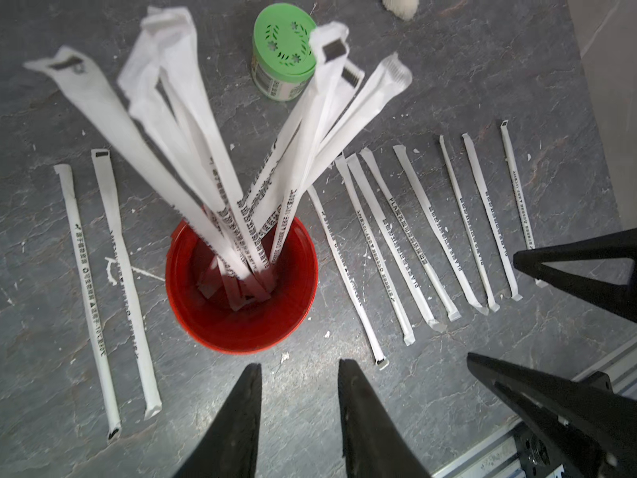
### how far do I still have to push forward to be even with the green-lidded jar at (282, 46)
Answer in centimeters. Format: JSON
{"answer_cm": 23.9}

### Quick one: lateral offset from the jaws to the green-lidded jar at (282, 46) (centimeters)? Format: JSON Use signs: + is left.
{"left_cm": 1.7}

